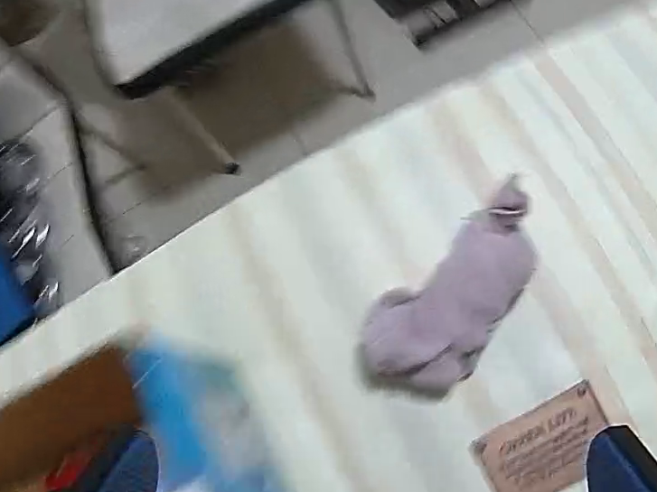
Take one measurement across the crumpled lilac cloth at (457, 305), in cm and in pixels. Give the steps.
Actual span ≈ 11.5 cm
Edges: (371, 386), (529, 239)
Span in pixels = √((529 - 371)² + (386 - 239)²) = 216 px
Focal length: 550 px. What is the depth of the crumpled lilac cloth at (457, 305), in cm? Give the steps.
Depth = focal length · actual span / span in pixels = 550 · 11.5 / 216 = 29.3 cm
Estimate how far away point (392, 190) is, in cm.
30.8
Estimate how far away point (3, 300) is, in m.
0.643
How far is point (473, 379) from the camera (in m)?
0.274
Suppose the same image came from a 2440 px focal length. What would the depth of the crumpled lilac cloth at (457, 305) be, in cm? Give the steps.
Depth = focal length · actual span / span in pixels = 2440 · 11.5 / 216 = 129.9 cm
